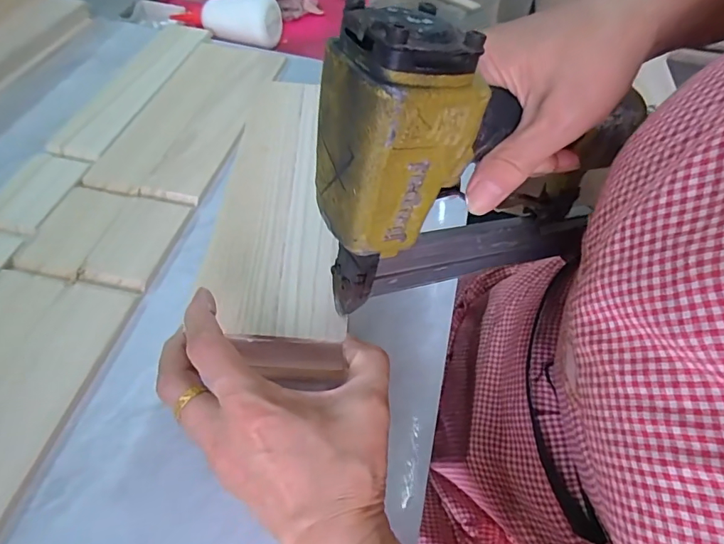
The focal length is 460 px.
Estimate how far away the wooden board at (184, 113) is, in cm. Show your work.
Opposite edges: (83, 183), (282, 56)
Physical size ≈ 26.0 cm
Apparent size = sqrt((282 - 83)^2 + (183 - 56)^2) = 236 px
Distance from the camera = focal length * physical size / apparent size = 460 * 26.0 / 236 = 50.7 cm
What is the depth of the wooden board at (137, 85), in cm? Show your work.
Opposite edges: (64, 156), (192, 28)
Physical size ≈ 21.0 cm
Apparent size = sqrt((192 - 64)^2 + (156 - 28)^2) = 181 px
Distance from the camera = focal length * physical size / apparent size = 460 * 21.0 / 181 = 53.4 cm
